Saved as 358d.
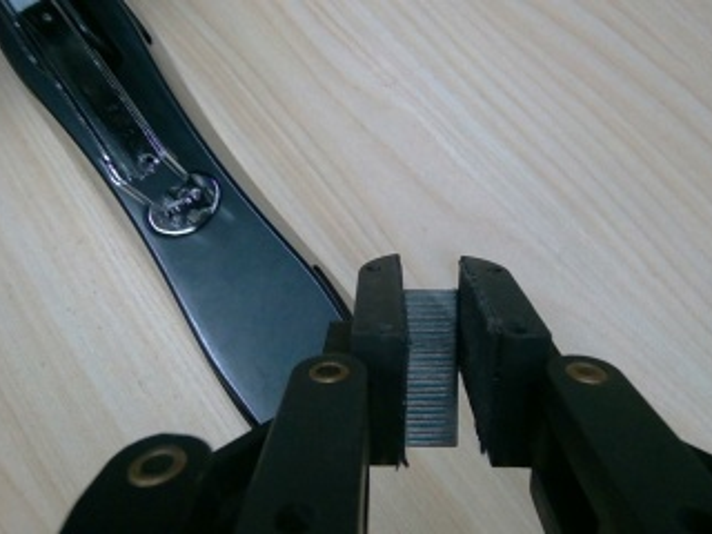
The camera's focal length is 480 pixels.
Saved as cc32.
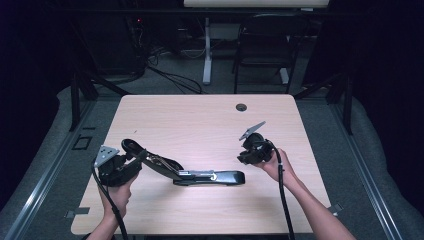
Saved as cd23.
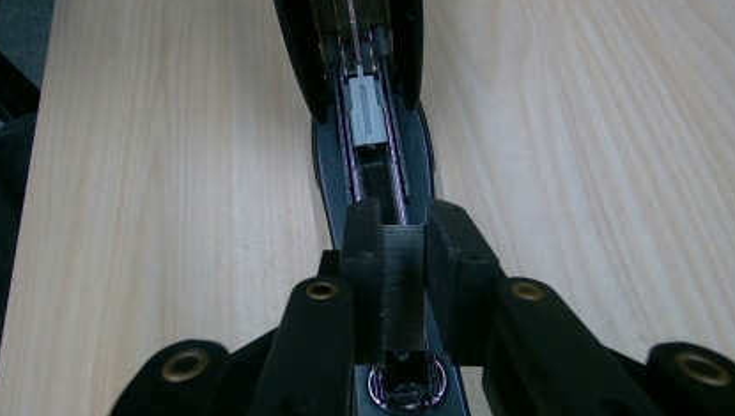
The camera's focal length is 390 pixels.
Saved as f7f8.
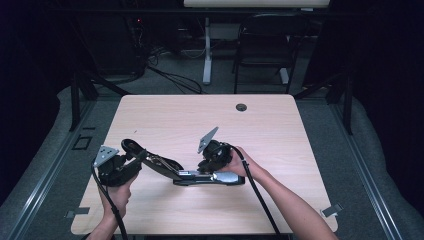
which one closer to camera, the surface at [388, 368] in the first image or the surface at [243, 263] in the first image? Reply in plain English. Closer: the surface at [388, 368] in the first image
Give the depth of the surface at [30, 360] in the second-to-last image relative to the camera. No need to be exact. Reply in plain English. I'd say 17cm.
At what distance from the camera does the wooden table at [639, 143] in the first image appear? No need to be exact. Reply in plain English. 19cm.
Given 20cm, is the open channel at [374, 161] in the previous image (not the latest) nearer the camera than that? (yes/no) yes
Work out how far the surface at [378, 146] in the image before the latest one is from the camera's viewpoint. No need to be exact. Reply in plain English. Looks like 14cm.
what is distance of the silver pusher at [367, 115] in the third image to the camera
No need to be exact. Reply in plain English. Close to 14cm.
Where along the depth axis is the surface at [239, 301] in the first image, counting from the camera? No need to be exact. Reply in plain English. Maybe 17cm.
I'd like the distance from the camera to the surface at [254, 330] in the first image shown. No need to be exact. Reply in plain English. Roughly 17cm from the viewpoint.
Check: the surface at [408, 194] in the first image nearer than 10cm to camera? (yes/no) no
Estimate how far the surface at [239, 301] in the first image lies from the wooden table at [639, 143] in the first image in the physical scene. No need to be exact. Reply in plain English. Approximately 17cm.
